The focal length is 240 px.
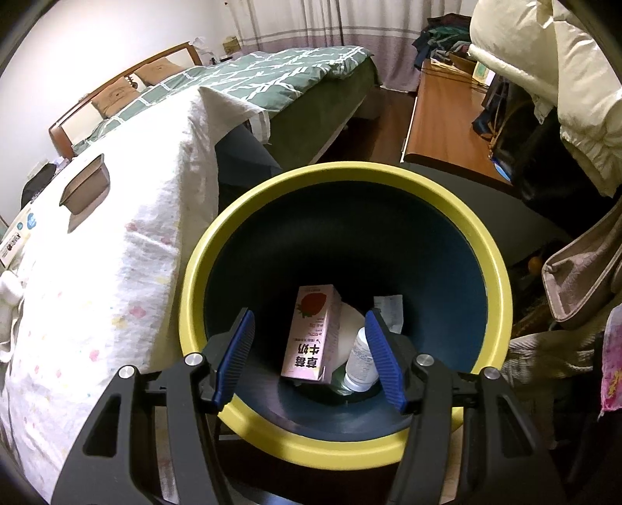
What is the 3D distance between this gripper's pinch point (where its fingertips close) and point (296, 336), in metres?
0.158

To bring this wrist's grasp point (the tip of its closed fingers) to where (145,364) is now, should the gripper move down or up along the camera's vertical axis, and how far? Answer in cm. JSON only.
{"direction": "down", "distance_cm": 2.3}

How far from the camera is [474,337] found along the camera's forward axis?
132 mm

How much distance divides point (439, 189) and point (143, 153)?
302mm

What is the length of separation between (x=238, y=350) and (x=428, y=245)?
0.624 feet

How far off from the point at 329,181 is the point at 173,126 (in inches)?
7.67

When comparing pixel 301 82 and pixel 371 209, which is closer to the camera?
pixel 371 209

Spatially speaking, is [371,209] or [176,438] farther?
[371,209]

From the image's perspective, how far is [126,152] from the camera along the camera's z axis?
0.740 ft

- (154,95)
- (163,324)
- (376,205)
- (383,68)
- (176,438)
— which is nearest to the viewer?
(176,438)

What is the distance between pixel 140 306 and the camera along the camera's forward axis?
11.1 cm

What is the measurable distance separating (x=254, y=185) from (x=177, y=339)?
0.409 m

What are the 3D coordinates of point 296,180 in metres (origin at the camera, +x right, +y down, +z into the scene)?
(-0.011, -0.067, 0.212)

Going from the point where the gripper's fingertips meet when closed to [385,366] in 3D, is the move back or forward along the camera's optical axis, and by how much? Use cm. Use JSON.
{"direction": "back", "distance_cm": 4.5}

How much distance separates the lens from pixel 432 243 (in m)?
0.201

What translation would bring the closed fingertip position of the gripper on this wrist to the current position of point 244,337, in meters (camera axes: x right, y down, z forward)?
(-0.030, 0.001, -0.030)

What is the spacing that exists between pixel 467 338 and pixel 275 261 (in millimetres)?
196

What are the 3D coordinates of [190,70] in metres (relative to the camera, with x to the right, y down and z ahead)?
(-1.238, -1.919, 1.710)

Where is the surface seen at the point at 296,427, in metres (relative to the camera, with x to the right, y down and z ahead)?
(-0.007, 0.103, 0.114)

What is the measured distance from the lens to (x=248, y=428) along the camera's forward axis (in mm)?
99

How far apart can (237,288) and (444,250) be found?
0.624 feet

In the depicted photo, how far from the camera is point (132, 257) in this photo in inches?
4.80

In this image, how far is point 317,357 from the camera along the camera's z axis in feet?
0.814

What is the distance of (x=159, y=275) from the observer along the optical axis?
0.134 meters

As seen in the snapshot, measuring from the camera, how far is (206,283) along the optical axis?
6.64 inches

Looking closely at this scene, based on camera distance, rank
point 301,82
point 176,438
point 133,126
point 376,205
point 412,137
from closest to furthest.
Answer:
point 176,438 < point 376,205 < point 133,126 < point 412,137 < point 301,82
